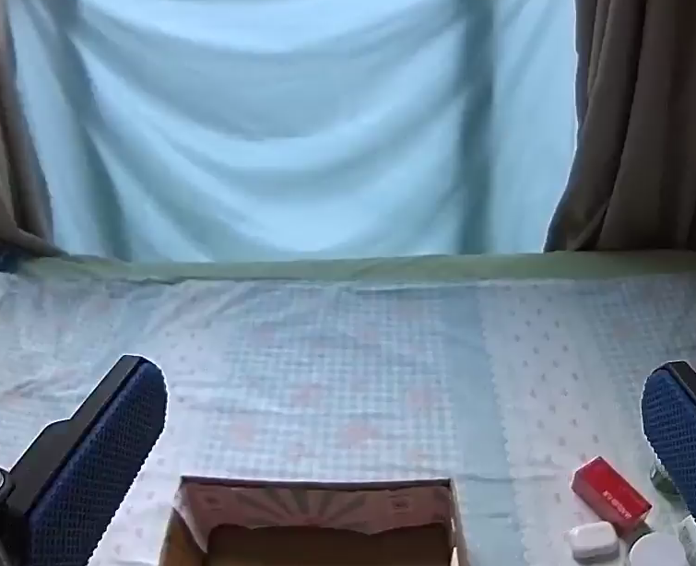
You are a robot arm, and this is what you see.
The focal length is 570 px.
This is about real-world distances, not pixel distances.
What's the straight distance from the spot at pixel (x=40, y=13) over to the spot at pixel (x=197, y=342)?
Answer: 85.9 centimeters
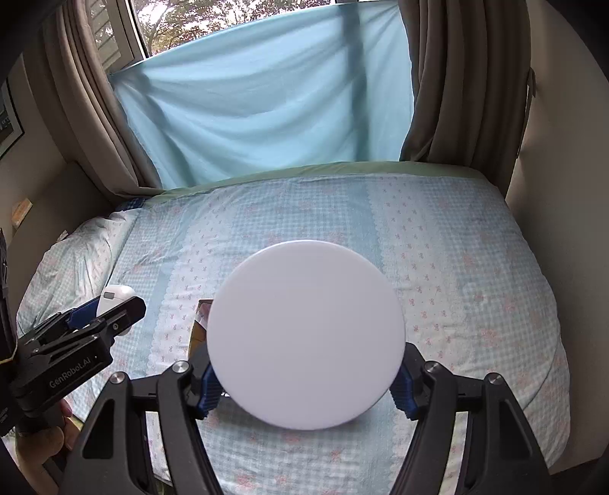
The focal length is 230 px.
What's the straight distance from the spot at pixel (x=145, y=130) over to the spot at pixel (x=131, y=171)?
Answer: 24.9 centimeters
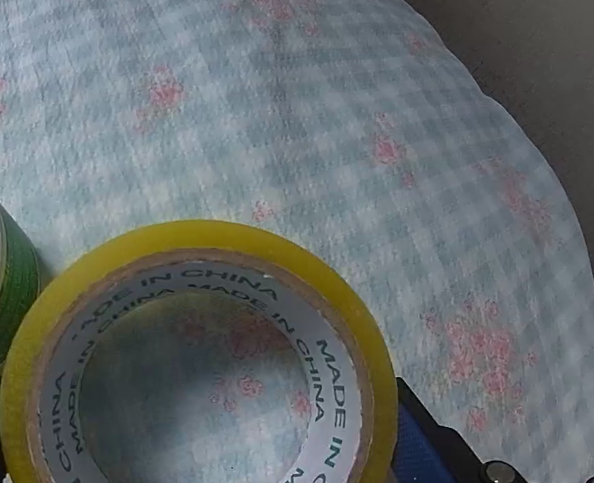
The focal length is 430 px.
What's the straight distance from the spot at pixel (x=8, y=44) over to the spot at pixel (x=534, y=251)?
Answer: 28.5 centimeters
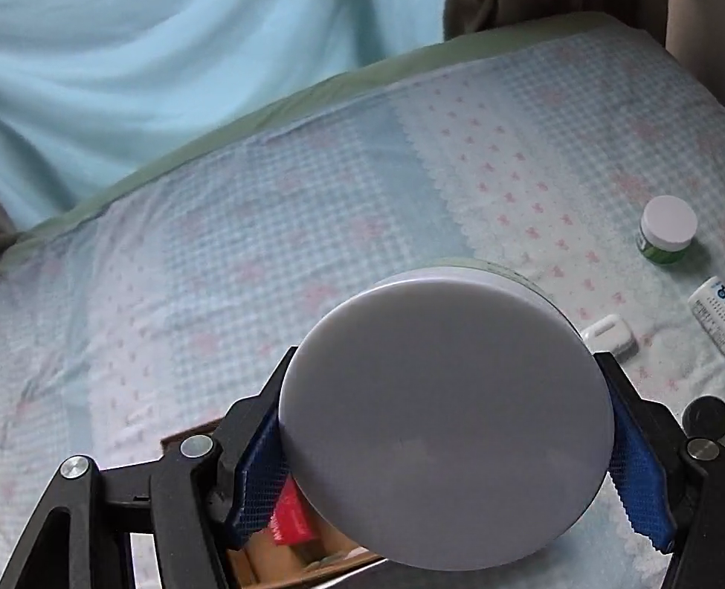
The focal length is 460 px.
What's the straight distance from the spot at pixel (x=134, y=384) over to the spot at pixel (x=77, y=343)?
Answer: 16.8 centimeters
